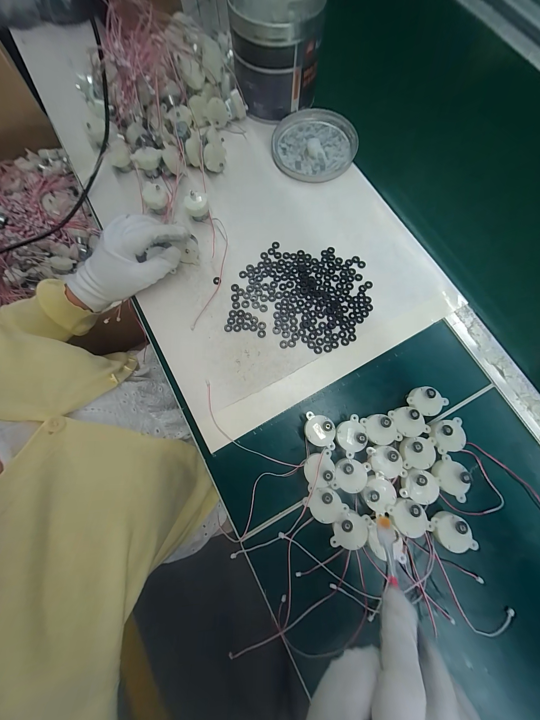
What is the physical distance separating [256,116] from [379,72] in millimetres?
556

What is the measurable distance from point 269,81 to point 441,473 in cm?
54.5

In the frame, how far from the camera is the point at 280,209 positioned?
0.36 m

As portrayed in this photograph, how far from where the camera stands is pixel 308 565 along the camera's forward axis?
0.25 m

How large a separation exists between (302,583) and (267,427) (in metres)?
0.16

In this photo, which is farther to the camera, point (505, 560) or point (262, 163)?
point (262, 163)

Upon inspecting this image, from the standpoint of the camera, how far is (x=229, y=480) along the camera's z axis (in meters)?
0.27

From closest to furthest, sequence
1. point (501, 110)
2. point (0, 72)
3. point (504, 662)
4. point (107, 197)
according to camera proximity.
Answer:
1. point (504, 662)
2. point (107, 197)
3. point (0, 72)
4. point (501, 110)

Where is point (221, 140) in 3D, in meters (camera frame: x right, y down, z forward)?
(-0.074, -0.331, 0.361)

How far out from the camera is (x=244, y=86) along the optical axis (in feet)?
1.17

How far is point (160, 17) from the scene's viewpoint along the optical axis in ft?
1.10

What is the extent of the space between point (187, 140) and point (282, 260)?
0.728 feet

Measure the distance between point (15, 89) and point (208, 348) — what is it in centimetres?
64.6

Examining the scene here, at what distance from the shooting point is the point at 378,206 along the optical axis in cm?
34.4

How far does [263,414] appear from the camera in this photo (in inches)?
11.22

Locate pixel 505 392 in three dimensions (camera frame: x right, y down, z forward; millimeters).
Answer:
(284, 39, 288)

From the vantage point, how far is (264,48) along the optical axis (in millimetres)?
307

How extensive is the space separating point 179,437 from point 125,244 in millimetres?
239

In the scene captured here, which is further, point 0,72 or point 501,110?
point 501,110

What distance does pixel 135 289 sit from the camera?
30.0 centimetres

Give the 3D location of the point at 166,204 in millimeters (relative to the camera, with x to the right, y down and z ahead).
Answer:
(-147, -222, 341)

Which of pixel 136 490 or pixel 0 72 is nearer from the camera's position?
pixel 136 490

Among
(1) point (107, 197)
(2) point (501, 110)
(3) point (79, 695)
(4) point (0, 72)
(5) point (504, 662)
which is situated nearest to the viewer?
(3) point (79, 695)
